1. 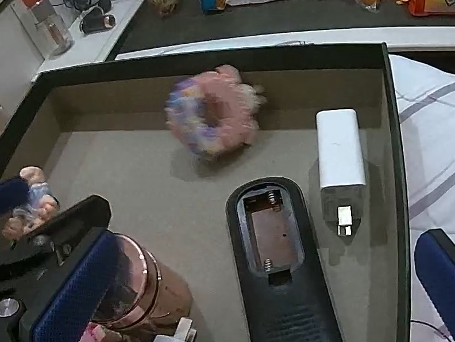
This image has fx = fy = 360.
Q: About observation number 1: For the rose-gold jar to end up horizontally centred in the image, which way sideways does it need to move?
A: Right
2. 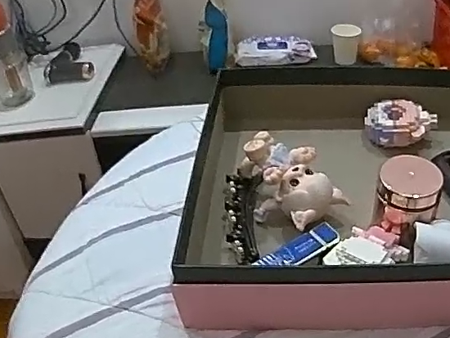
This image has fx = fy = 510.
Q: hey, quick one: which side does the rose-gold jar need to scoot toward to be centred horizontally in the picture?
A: Left
